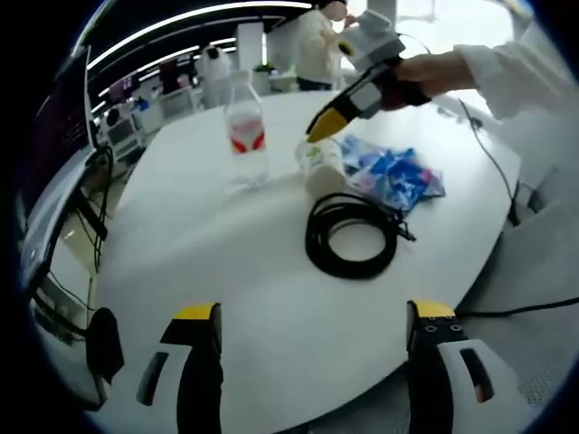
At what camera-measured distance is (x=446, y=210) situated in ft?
0.84

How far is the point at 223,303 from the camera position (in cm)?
16.3

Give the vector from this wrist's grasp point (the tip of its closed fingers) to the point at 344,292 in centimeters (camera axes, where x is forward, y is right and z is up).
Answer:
(5.0, 3.7, -1.7)

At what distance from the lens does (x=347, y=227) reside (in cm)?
23.1

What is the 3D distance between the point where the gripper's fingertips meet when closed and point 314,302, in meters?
0.05

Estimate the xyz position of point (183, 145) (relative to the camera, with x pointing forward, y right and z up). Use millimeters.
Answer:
(452, -373, 232)

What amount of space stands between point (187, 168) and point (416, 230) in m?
0.44

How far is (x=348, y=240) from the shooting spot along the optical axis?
0.22m

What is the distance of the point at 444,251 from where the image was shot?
0.663ft

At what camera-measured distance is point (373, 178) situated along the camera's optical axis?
25.0 cm

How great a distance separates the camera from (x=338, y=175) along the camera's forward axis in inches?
9.13

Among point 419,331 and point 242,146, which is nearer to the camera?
point 419,331

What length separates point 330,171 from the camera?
0.23 m

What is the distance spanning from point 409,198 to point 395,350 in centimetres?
20.4

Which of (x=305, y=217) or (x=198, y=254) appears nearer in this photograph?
(x=198, y=254)

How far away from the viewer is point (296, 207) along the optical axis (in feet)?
0.84

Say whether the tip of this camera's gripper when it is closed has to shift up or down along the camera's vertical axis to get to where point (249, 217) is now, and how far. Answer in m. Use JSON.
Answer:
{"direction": "up", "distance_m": 0.057}

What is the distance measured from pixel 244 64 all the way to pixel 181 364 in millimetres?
5665

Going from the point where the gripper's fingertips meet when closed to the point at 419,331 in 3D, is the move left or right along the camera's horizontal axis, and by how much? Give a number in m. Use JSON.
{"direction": "right", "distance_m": 0.058}

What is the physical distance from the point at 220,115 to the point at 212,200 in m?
0.61

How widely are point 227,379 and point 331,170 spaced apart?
0.25 meters

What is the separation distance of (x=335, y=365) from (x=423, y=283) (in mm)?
126

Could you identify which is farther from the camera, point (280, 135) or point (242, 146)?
point (280, 135)

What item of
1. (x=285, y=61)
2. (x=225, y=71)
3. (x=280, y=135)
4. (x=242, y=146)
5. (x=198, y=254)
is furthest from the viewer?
(x=285, y=61)

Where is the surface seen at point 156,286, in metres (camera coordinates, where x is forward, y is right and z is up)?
(0.166, -0.179, -0.075)

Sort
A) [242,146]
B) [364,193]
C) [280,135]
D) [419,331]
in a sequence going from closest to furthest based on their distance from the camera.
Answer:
[419,331] → [242,146] → [364,193] → [280,135]

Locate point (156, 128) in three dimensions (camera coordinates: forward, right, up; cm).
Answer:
(237.7, -276.2, 171.6)
